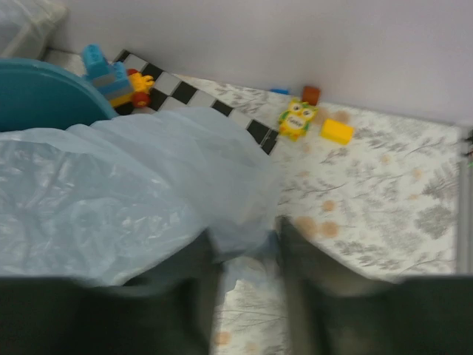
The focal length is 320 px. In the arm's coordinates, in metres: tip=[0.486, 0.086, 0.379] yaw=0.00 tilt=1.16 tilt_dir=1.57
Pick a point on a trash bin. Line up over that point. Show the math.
Trash bin: at (18, 94)
Going straight down, the gripper lands at: (254, 259)
Error right in the image ≈ -0.232 m
Error up in the image ≈ 0.147 m
Image right, in the arm's axes = (cos(yaw), sin(yaw)) = (cos(0.00), sin(0.00)) = (1.000, 0.000)
Image up, in the arm's axes = (-sin(yaw), cos(yaw)) = (0.000, 1.000)
Move = error right * image right + error up * image up = -0.232 * (1.000, 0.000) + 0.147 * (0.000, 1.000) = (-0.232, 0.147) m
New position = tip + move = (0.486, 0.086) + (-0.232, 0.147) = (0.254, 0.233) m
Distance to move = sqrt((-0.232)^2 + 0.147^2) = 0.275 m
Lined up to begin with (within 0.02 m)? 0.275 >= 0.02, so no
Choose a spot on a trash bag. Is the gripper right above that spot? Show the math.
Trash bag: at (76, 203)
Going straight down, the gripper lands at: (254, 259)
Error right in the image ≈ -0.093 m
Error up in the image ≈ 0.013 m
Image right, in the arm's axes = (cos(yaw), sin(yaw)) = (cos(0.00), sin(0.00)) = (1.000, 0.000)
Image up, in the arm's axes = (-sin(yaw), cos(yaw)) = (0.000, 1.000)
Move = error right * image right + error up * image up = -0.093 * (1.000, 0.000) + 0.013 * (0.000, 1.000) = (-0.093, 0.013) m
New position = tip + move = (0.486, 0.086) + (-0.093, 0.013) = (0.393, 0.099) m
Distance to move = sqrt((-0.093)^2 + 0.013^2) = 0.094 m
Lined up (within 0.02 m)? 0.094 >= 0.02, so no
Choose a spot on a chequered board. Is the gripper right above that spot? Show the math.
Chequered board: at (174, 94)
Going straight down, the gripper lands at: (254, 259)
Error right in the image ≈ -0.134 m
Error up in the image ≈ 0.271 m
Image right, in the arm's axes = (cos(yaw), sin(yaw)) = (cos(0.00), sin(0.00)) = (1.000, 0.000)
Image up, in the arm's axes = (-sin(yaw), cos(yaw)) = (0.000, 1.000)
Move = error right * image right + error up * image up = -0.134 * (1.000, 0.000) + 0.271 * (0.000, 1.000) = (-0.134, 0.271) m
New position = tip + move = (0.486, 0.086) + (-0.134, 0.271) = (0.352, 0.357) m
Distance to move = sqrt((-0.134)^2 + 0.271^2) = 0.302 m
Lined up (within 0.02 m)? 0.302 >= 0.02, so no
